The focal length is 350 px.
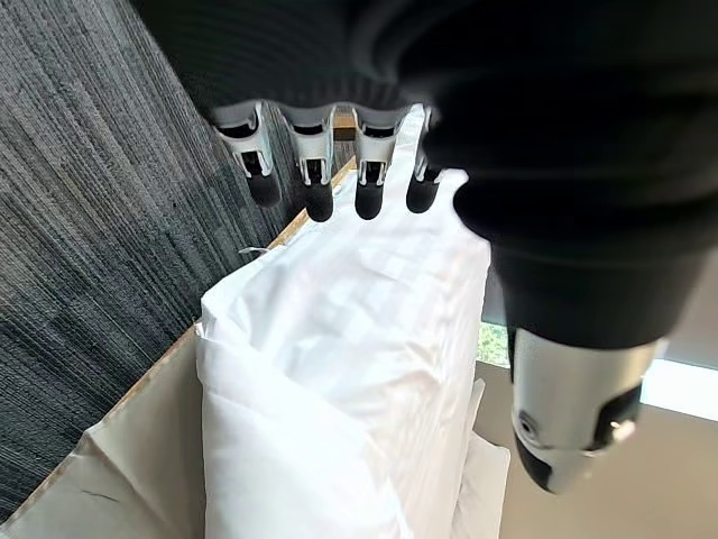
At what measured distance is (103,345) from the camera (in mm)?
619

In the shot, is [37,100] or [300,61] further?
[37,100]

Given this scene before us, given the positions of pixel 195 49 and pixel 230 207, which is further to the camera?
pixel 230 207

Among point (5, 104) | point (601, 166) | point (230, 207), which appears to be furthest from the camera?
point (230, 207)

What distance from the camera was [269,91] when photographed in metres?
0.073

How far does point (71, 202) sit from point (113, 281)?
14.1cm

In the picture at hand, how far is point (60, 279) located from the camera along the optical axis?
539 mm

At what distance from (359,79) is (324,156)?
0.099m

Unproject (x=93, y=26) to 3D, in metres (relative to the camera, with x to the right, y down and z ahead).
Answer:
(-0.400, -0.386, 0.509)

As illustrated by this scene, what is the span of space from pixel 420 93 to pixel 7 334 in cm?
68.3

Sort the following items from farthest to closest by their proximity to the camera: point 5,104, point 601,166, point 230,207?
point 230,207
point 5,104
point 601,166

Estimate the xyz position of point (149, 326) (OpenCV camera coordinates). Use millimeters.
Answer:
(-424, 71, 689)

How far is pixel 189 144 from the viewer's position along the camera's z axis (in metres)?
0.686

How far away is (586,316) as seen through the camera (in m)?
0.061

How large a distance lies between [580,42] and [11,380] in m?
0.734

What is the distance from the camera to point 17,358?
20.08 inches

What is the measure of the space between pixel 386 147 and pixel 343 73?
93 mm

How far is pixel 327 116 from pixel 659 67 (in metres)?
0.101

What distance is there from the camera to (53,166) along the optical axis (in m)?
0.503

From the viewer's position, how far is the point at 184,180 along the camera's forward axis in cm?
69.5

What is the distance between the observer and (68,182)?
525mm

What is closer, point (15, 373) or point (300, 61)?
point (300, 61)

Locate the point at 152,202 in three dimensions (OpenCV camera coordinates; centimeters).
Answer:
(-39.2, -15.9, 64.4)
